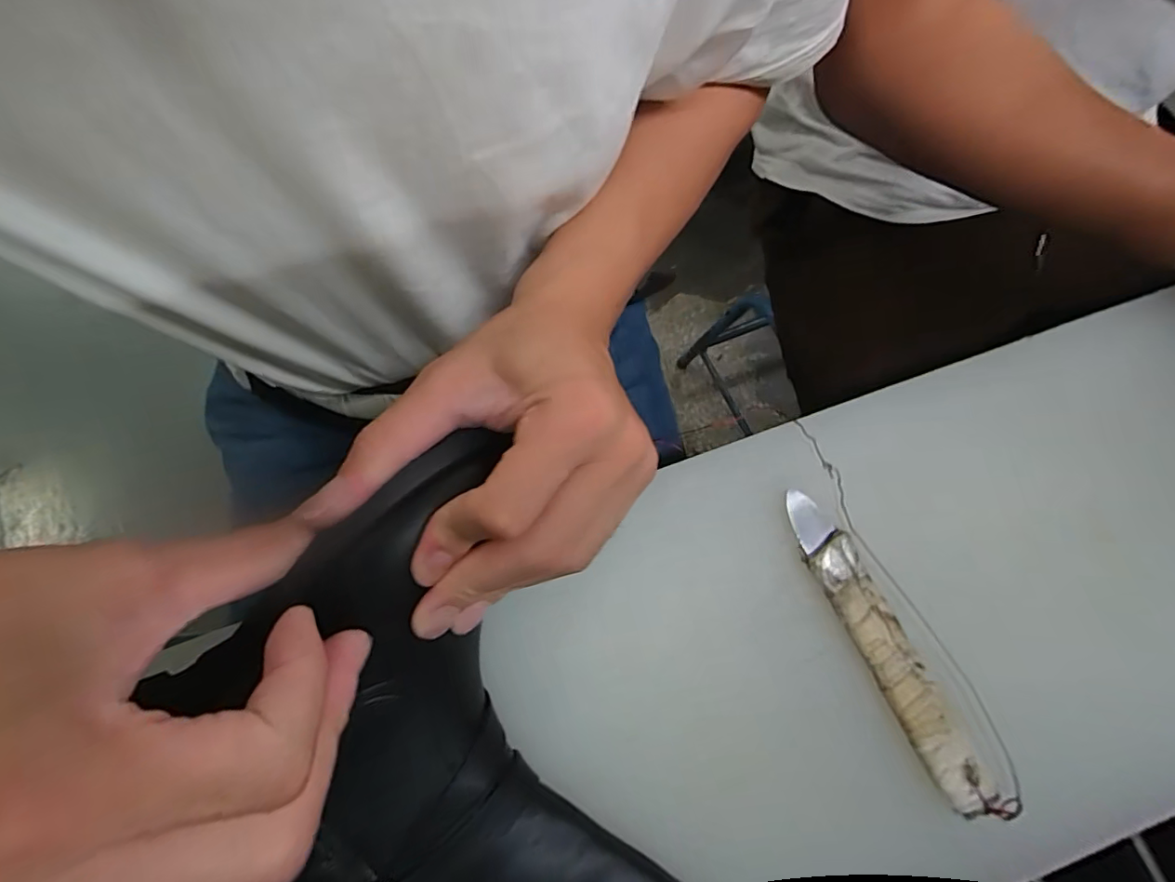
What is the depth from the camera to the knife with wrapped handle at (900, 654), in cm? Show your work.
Edges: (789, 491), (985, 813)
True size across the line of sight: about 19.2 cm
Size in the image = sqrt((985 - 789)^2 + (813 - 491)^2) = 377 px
Focal length: about 520 px
Depth = focal length * true size / size in the image = 520 * 19.2 / 377 = 26.5 cm
